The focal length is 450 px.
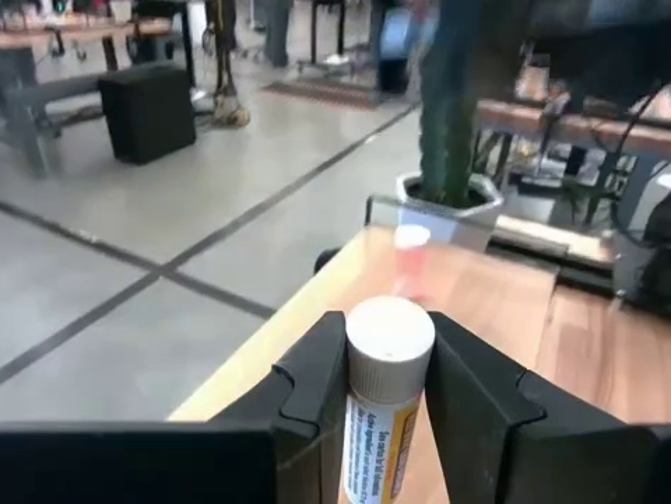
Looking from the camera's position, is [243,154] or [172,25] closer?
[243,154]

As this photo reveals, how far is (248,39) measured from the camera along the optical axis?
18.651ft

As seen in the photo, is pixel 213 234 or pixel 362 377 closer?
pixel 362 377

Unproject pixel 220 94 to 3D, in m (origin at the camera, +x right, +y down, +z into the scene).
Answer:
(-1.085, -1.482, 4.308)

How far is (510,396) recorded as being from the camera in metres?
0.065

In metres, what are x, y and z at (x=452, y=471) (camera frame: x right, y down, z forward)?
(0.022, 0.041, 0.083)

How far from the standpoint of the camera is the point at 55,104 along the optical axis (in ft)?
10.950

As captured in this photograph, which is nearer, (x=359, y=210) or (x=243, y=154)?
(x=359, y=210)

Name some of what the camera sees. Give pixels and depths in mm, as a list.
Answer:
- yellow label (379, 422): 98 mm
- white cap (389, 336): 92 mm
- pink bottle (414, 242): 355 mm

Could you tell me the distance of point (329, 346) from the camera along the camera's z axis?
8.4 centimetres

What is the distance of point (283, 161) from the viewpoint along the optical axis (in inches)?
131.61

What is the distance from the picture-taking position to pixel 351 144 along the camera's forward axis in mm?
3703

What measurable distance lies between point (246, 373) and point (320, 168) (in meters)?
3.018

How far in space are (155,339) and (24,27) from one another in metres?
2.316

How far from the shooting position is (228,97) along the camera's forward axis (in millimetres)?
4297

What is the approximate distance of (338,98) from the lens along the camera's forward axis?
194.09 inches

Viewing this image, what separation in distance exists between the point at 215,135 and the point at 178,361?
2635mm

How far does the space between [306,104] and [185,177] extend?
2116mm
